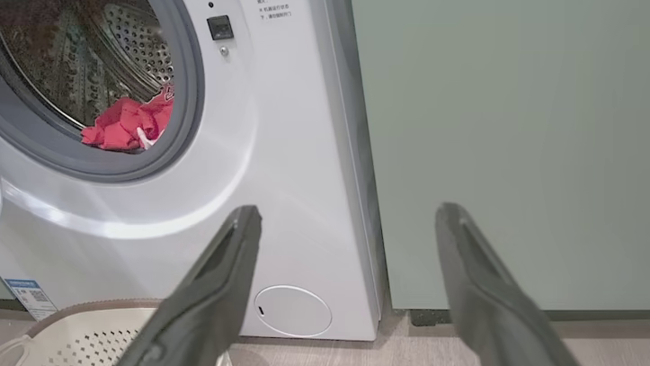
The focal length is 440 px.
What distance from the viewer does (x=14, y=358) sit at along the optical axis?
603 millimetres

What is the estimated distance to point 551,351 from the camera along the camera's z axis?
0.067m

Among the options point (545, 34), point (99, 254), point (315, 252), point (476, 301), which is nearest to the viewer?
point (476, 301)

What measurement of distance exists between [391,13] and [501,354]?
39.0 centimetres

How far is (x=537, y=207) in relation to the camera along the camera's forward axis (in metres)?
0.495

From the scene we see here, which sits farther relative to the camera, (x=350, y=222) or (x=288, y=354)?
(x=288, y=354)

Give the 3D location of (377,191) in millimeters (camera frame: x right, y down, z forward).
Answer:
(63, 11, 522)

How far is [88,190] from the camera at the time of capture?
62.3cm

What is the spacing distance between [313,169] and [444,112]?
0.158m

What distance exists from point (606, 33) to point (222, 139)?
41.4 cm

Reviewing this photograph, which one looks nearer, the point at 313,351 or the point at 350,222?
the point at 350,222

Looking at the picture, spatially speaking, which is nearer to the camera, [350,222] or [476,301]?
[476,301]

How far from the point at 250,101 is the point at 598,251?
0.449 m

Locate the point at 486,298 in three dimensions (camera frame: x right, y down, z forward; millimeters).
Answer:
(30, 21, 78)

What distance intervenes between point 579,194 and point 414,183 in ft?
0.601

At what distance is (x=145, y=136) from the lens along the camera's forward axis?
63.5cm

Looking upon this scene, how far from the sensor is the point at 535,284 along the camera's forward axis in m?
0.558

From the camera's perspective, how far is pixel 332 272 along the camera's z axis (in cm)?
59.3

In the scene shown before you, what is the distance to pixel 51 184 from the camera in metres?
0.631

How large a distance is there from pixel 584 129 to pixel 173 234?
518 millimetres

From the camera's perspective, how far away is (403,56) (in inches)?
16.92

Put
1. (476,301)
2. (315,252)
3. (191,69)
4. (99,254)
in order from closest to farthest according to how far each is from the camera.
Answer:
(476,301), (191,69), (315,252), (99,254)

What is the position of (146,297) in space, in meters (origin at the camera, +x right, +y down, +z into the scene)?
(-0.278, 0.180, 0.698)
